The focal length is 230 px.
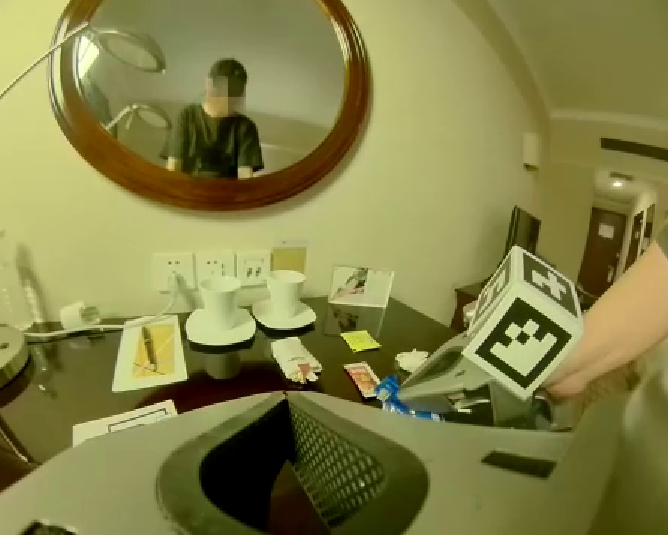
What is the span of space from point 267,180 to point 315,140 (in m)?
0.171

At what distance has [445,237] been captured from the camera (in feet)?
3.362

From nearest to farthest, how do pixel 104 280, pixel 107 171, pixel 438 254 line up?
pixel 107 171 → pixel 104 280 → pixel 438 254

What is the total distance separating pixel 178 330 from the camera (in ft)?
1.217

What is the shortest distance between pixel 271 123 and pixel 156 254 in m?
0.398

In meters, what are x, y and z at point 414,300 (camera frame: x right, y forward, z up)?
(0.356, 0.998, -0.142)

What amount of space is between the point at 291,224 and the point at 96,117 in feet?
1.647

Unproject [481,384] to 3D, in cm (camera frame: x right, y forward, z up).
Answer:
(12.5, 16.5, -9.3)

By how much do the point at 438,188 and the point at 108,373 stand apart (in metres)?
1.146

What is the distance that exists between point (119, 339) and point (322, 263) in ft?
1.763

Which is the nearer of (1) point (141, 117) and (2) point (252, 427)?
(2) point (252, 427)

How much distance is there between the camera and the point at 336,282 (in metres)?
0.629

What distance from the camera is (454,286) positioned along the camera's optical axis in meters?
1.210

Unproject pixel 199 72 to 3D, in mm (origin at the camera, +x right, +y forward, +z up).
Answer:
(-258, 338, 423)

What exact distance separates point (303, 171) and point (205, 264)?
32.4 centimetres

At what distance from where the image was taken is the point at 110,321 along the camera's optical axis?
1.084 feet

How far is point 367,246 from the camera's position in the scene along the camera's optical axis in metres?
0.746

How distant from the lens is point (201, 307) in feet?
1.552

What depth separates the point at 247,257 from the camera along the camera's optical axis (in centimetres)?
51.8

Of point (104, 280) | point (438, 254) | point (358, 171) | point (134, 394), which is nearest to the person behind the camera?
point (134, 394)

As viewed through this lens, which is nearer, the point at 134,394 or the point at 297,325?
the point at 134,394

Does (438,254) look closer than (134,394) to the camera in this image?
No

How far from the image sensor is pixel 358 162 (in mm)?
645
